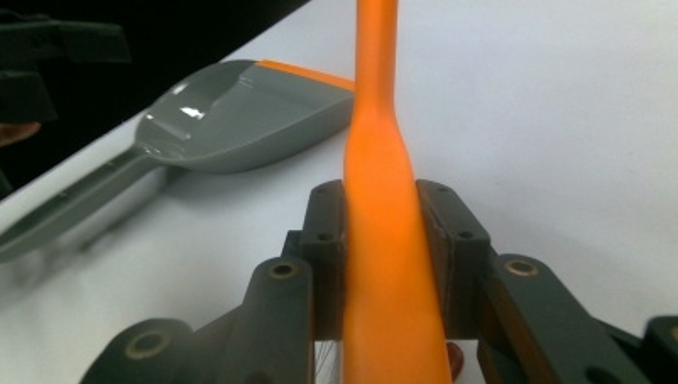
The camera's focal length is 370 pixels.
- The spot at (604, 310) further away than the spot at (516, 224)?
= Nope
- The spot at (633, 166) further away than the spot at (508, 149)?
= Nope
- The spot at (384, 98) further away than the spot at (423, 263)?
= Yep
